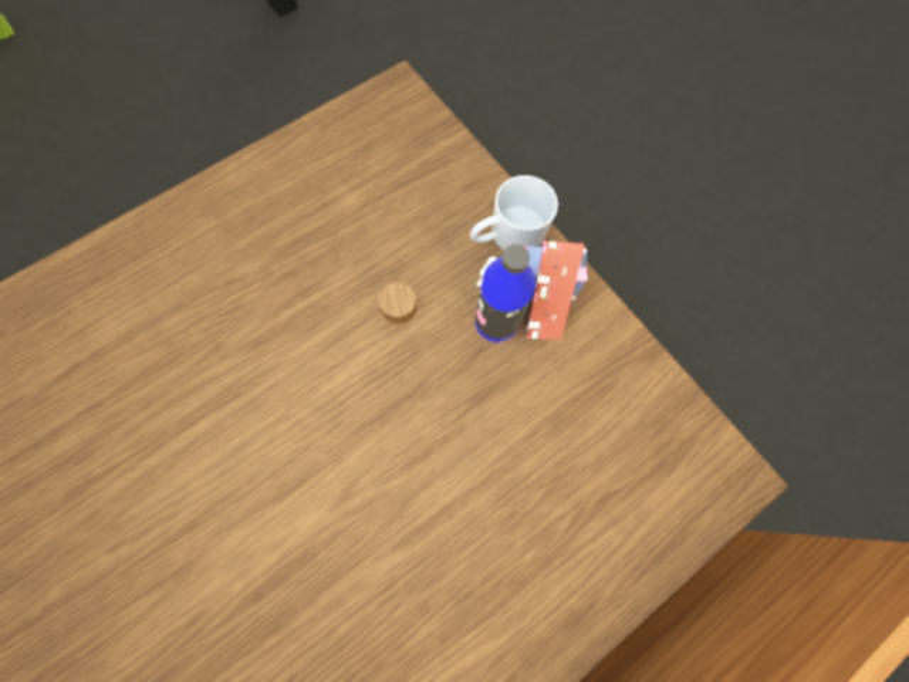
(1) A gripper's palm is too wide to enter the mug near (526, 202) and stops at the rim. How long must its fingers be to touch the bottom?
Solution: approximately 7.3 centimeters
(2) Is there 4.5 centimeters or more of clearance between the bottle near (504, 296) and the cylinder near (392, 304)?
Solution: yes
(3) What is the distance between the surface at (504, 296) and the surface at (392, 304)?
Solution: approximately 19.2 centimeters
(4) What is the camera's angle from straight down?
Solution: approximately 18°
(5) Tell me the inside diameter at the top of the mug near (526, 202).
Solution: approximately 8.4 centimeters
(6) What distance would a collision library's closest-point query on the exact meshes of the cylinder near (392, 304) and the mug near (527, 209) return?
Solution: approximately 11.6 centimeters
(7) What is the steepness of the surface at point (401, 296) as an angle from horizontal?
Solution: approximately 0°
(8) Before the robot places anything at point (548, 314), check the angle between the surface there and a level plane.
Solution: approximately 61°
